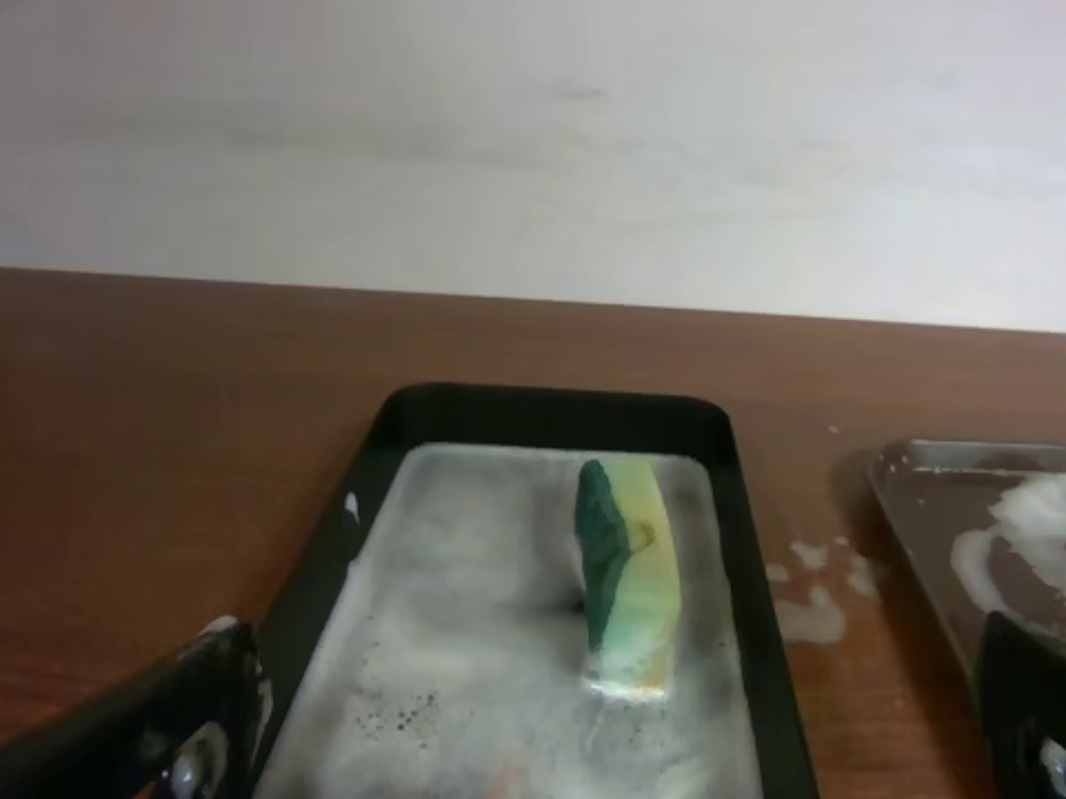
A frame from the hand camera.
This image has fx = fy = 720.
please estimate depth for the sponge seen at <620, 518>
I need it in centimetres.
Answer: The camera is 30.9 cm from the sponge seen at <620, 518>.
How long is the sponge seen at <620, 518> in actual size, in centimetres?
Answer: That's around 10.5 cm.
